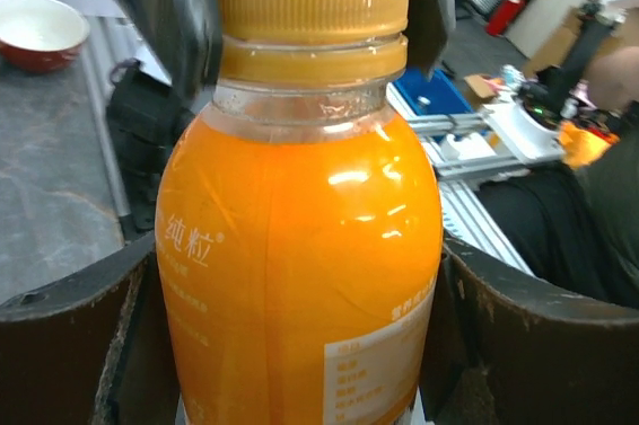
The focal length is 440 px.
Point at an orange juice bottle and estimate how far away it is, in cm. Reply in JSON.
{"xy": [300, 219], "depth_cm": 7.2}
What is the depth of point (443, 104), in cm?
181.8
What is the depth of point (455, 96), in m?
1.763
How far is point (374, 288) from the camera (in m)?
0.081
